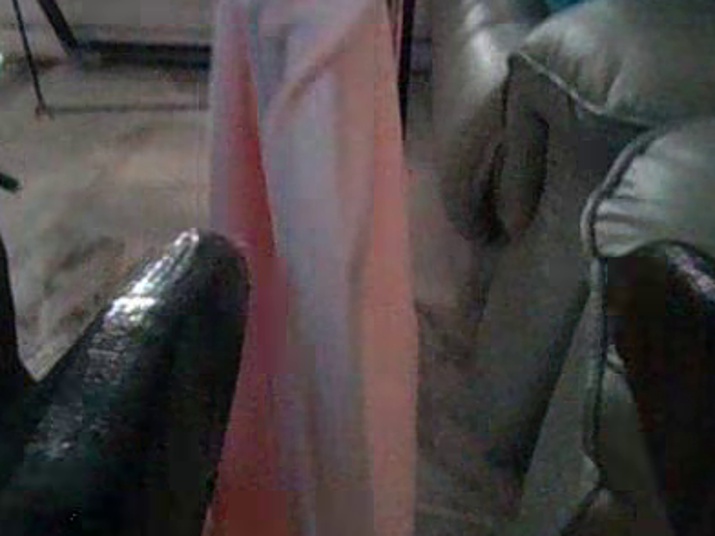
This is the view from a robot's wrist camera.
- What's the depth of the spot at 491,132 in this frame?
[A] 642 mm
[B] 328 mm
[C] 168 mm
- [A] 642 mm
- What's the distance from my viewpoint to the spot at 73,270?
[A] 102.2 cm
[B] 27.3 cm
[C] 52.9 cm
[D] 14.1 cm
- [A] 102.2 cm
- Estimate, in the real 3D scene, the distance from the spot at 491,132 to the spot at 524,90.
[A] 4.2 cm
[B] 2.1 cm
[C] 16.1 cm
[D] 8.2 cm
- [D] 8.2 cm
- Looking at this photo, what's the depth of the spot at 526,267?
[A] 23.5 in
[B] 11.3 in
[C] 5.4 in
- [A] 23.5 in
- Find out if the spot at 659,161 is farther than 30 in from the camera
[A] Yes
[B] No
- [B] No
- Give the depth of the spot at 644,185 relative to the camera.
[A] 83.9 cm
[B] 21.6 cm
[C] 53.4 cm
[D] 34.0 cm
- [D] 34.0 cm
